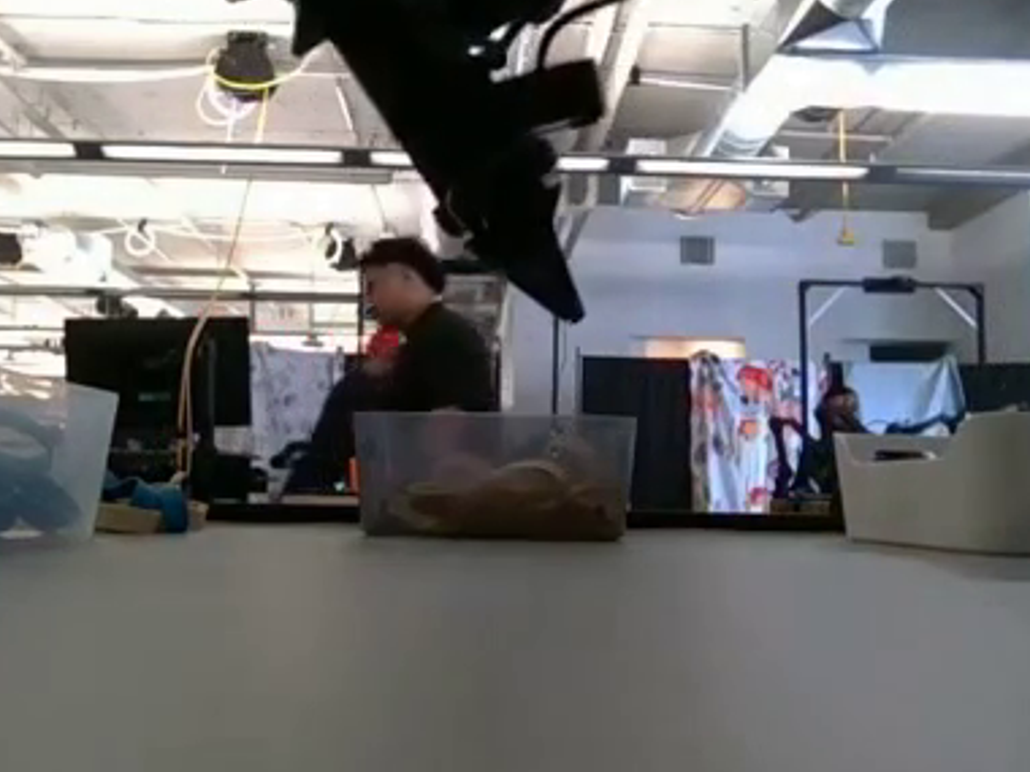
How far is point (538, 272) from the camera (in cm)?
47.6
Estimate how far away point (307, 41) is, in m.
0.467
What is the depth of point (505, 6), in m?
0.482
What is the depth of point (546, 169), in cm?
40.6
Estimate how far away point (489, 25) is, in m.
0.485
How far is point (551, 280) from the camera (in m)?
0.480
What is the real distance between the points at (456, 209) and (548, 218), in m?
0.073
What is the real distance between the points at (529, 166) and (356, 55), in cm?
12.9
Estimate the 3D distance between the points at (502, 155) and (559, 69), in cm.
9.3
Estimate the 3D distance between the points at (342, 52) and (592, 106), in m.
0.136
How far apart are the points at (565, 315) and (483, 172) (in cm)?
11.1
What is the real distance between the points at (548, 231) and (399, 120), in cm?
9.8
